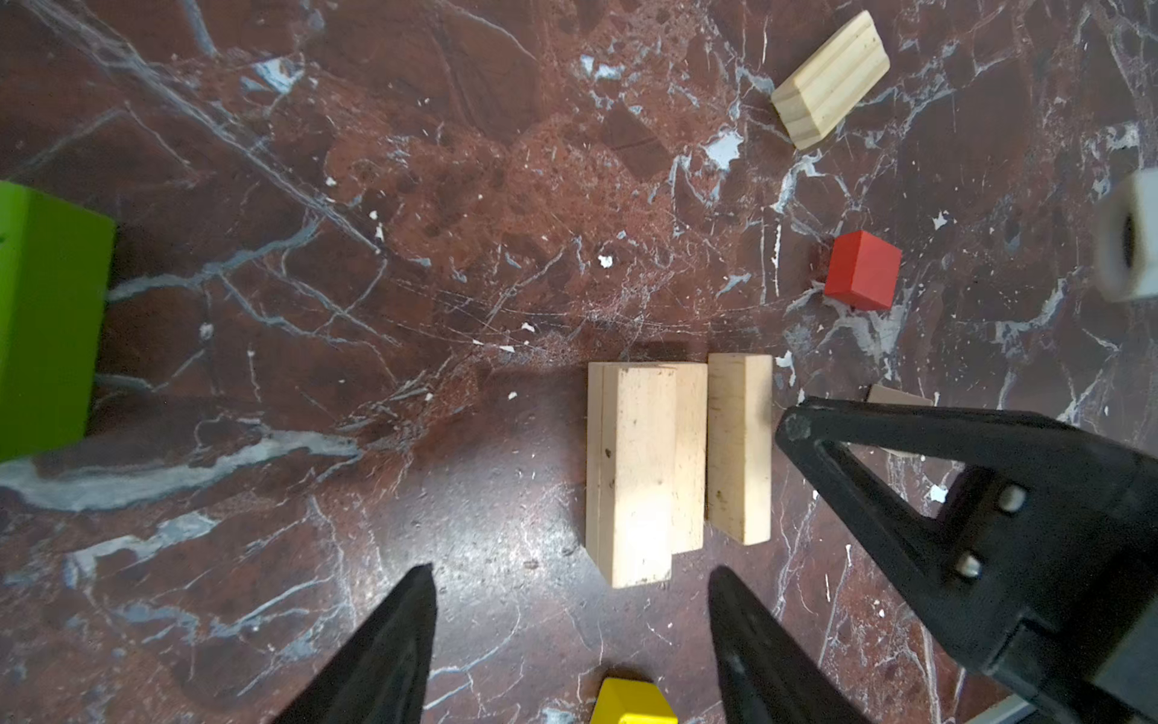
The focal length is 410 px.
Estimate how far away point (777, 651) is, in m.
0.068
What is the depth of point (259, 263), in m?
0.131
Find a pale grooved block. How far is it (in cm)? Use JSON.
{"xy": [830, 79], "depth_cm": 18.9}
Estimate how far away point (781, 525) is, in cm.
21.1
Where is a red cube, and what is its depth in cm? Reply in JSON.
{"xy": [863, 270], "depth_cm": 20.1}
